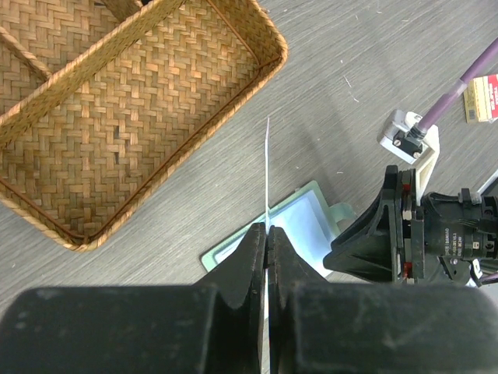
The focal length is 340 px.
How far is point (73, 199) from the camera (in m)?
0.291
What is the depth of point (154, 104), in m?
0.318
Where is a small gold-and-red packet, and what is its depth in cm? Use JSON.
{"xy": [487, 93], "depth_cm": 51.7}
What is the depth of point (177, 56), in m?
0.326
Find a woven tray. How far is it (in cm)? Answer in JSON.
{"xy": [79, 152], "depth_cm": 29.1}
